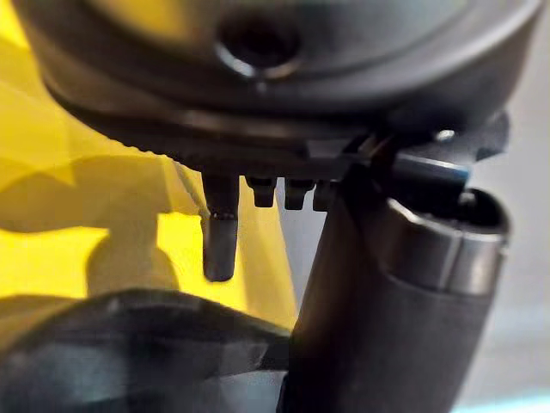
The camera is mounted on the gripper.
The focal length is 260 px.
Please compare point [121, 219] and point [442, 100] and say which is nearer to the camera.
point [442, 100]
Order point [319, 275] and point [249, 349] by distance to the camera: which is closest?
point [319, 275]
Give the depth of point [84, 286] relative to the camera. Use metres.
0.077
Quick one: depth of point [100, 299] (metres)?
0.071
How far are point [25, 49] and point [249, 349] from each other (metres)?
0.124
